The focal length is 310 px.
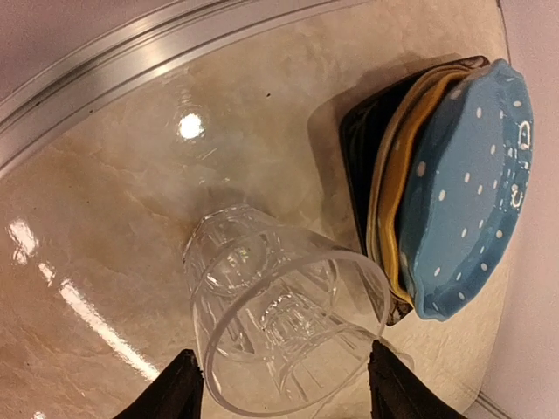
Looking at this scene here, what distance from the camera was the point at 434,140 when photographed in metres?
0.142

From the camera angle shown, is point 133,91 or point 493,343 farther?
point 493,343

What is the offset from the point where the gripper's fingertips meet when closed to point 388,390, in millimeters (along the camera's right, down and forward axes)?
(29, 0, -21)

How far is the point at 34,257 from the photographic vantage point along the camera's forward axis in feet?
0.432

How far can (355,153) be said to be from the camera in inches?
6.80

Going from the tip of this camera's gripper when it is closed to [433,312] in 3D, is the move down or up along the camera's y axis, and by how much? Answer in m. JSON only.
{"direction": "down", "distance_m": 0.022}

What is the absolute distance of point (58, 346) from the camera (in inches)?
5.87

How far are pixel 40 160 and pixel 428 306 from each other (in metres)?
0.253

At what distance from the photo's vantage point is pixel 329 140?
195mm

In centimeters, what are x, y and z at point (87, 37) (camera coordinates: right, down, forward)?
(-9.7, -8.7, 11.7)

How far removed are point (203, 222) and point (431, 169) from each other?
0.412ft

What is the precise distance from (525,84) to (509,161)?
74mm

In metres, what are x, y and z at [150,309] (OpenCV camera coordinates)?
(-0.080, 0.061, 0.172)

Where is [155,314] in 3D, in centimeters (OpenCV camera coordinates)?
(-7.8, 6.5, 17.5)

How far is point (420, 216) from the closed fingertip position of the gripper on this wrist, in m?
0.099

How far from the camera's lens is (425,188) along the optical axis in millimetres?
141

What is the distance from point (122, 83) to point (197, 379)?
13.8 cm

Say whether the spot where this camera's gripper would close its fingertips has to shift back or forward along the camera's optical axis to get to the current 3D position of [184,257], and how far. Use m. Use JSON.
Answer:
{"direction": "forward", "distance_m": 0.079}

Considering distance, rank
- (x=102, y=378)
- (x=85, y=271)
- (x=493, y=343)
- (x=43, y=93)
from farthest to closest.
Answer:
(x=493, y=343)
(x=102, y=378)
(x=85, y=271)
(x=43, y=93)

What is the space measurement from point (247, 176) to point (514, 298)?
643mm

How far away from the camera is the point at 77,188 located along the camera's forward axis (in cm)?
13.5

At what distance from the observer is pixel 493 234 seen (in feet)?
0.810

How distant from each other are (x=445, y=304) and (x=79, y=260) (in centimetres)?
25.8

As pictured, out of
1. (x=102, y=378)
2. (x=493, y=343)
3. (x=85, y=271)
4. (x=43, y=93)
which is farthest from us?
(x=493, y=343)

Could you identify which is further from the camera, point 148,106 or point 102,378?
point 102,378

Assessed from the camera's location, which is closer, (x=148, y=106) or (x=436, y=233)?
(x=148, y=106)

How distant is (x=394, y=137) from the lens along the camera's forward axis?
17.3 cm
